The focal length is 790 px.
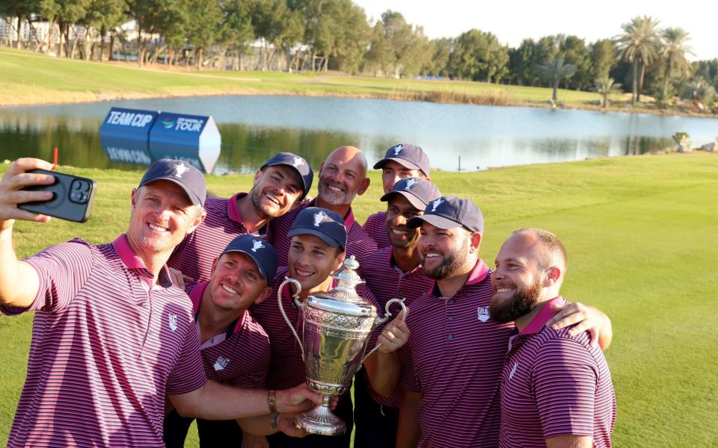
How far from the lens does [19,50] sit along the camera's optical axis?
63.3 m

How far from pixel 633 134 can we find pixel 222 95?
3162 centimetres

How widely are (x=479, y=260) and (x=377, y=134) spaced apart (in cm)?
3605

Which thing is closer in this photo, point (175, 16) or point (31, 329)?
point (31, 329)

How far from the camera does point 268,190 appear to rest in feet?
16.2

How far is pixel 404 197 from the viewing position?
14.4 feet

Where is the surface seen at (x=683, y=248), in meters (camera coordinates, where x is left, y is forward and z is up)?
(-4.44, 10.77, -0.33)

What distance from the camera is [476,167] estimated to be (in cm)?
2628

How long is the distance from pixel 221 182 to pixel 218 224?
40.0 feet

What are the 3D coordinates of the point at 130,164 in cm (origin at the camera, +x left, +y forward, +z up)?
(644, 2220, 168)

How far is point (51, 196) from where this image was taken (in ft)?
7.87

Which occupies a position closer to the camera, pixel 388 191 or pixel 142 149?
pixel 388 191

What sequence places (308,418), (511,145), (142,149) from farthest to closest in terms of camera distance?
(511,145), (142,149), (308,418)

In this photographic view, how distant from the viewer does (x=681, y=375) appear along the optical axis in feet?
19.5

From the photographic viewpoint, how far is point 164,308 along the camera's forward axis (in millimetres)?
3059

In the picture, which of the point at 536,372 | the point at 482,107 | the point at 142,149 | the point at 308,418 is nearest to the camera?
the point at 536,372

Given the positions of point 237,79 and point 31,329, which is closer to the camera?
point 31,329

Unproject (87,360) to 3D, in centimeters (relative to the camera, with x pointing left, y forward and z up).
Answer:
(96, 279, -48)

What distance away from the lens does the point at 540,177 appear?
20062 millimetres

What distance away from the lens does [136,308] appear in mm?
2916

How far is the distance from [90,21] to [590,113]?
4799 centimetres

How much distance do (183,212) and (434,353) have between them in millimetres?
1346

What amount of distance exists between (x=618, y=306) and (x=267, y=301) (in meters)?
4.77
